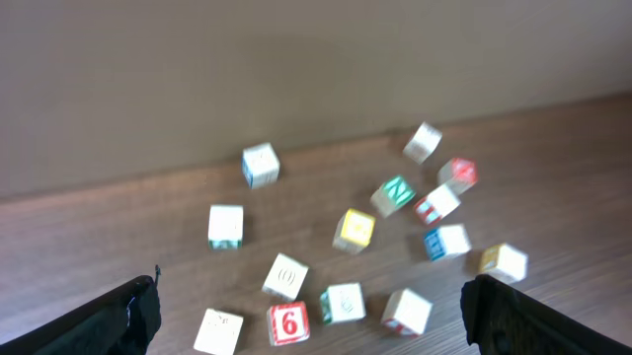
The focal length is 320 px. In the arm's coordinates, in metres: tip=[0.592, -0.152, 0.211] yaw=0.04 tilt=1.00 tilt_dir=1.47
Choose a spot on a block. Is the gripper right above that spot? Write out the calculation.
Block: pixel (218, 334)
Spot straight below the gripper: (260, 338)
Gap right in the image: about -0.035 m
Gap up in the image: about 0.000 m
Image right, in the arm's axes = (cos(yaw), sin(yaw)) = (cos(0.04), sin(0.04)) = (0.999, 0.040)
Image up, in the arm's axes = (-sin(yaw), cos(yaw)) = (-0.040, 0.999)
Move = gap right * image right + gap up * image up = -0.035 * (0.999, 0.040) + 0.000 * (-0.040, 0.999) = (-0.035, -0.001) m
Target = tip + move = (0.592, -0.152) + (-0.035, -0.001) = (0.557, -0.153) m
Length of the move = sqrt((-0.035)^2 + (-0.001)^2) = 0.035 m
Lined up (within 0.02 m)? 0.035 >= 0.02, so no
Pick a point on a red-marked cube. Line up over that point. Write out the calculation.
Red-marked cube: pixel (288, 323)
Spot straight below the gripper: (260, 338)
Gap right in the image: about 0.020 m
Gap up in the image: about 0.009 m
Image right, in the arm's axes = (cos(yaw), sin(yaw)) = (cos(0.04), sin(0.04)) = (0.999, 0.040)
Image up, in the arm's axes = (-sin(yaw), cos(yaw)) = (-0.040, 0.999)
Move = gap right * image right + gap up * image up = 0.020 * (0.999, 0.040) + 0.009 * (-0.040, 0.999) = (0.020, 0.010) m
Target = tip + move = (0.592, -0.152) + (0.020, 0.010) = (0.612, -0.142) m
Length of the move = sqrt(0.020^2 + 0.010^2) = 0.022 m
Already lined up (within 0.02 m)? 0.022 >= 0.02, so no
